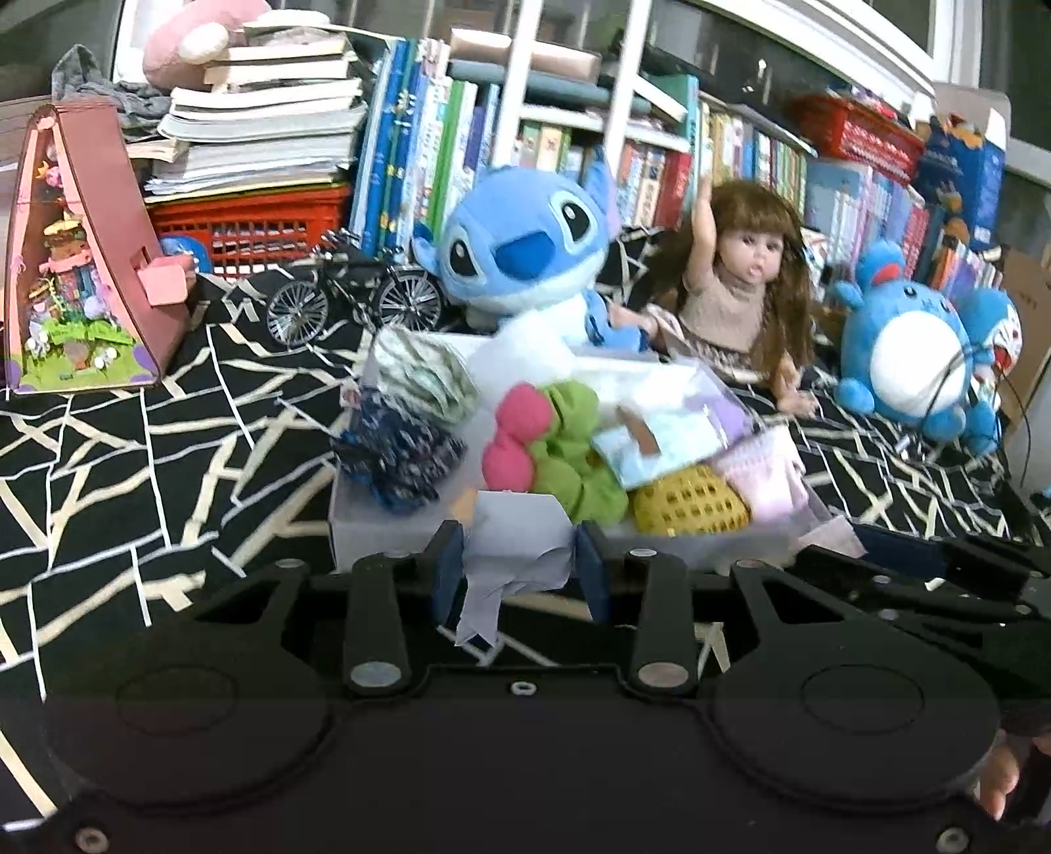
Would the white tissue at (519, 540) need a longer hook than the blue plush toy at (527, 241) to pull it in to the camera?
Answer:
no
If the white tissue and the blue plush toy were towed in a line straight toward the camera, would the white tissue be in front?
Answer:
yes
